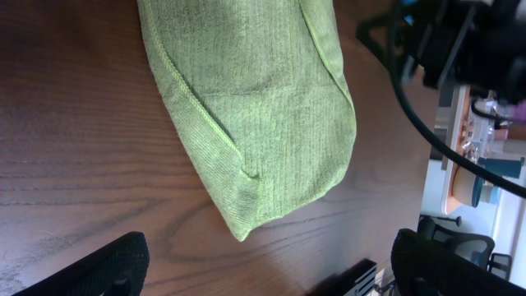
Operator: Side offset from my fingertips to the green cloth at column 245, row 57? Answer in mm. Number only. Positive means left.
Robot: 19
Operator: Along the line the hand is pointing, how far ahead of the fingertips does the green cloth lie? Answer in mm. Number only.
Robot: 198
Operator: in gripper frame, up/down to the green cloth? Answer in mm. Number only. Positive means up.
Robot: 38
